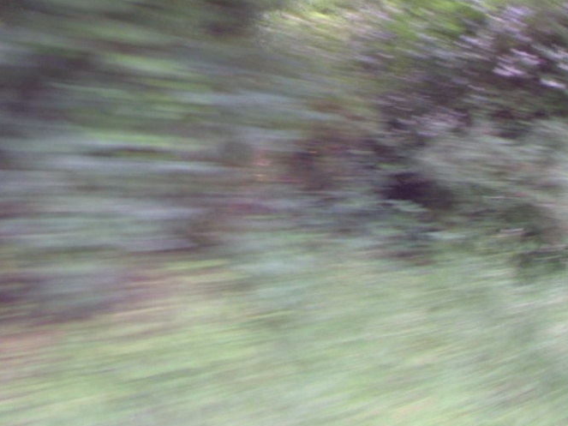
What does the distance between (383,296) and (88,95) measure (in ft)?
10.7

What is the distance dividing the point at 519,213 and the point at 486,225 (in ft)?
0.96

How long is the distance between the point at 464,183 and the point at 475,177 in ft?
0.38

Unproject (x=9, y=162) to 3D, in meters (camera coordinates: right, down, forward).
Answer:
(-1.17, -0.20, 3.49)

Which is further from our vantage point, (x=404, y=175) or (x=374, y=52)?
(x=374, y=52)

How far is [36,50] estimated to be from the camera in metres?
3.67

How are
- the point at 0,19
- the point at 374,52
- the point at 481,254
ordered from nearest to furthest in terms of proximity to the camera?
the point at 0,19 < the point at 481,254 < the point at 374,52

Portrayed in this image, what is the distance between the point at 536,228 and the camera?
25.8 feet

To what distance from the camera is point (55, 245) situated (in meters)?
3.38

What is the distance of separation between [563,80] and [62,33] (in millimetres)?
7347

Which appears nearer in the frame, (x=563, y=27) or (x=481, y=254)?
(x=481, y=254)

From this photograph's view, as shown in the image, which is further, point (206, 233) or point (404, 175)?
point (404, 175)

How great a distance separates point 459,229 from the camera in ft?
24.9

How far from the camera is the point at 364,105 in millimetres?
9436

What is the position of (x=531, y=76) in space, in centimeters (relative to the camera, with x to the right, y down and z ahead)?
(244, -135, 938)

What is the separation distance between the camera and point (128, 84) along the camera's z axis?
157 inches

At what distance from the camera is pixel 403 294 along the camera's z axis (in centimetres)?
631

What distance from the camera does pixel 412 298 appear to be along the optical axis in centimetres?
638

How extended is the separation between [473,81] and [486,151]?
1.91m

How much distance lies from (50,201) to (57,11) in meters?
0.80

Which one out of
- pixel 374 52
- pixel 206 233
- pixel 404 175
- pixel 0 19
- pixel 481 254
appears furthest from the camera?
pixel 374 52

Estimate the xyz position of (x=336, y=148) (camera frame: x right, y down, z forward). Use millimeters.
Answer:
(534, -694, 9723)

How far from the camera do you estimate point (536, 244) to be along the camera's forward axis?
25.6ft
